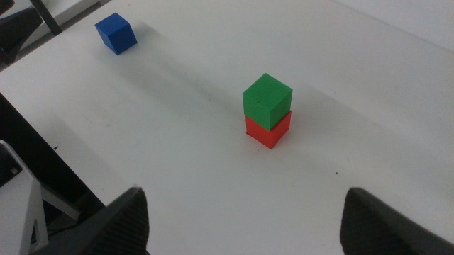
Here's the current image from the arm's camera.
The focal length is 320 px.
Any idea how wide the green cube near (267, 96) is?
Approximately 6.5 cm

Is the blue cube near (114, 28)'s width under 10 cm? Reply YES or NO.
YES

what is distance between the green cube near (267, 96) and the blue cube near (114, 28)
Approximately 34.7 cm

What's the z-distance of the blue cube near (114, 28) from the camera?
Approximately 60.6 cm

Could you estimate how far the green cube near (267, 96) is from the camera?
Approximately 43.2 cm

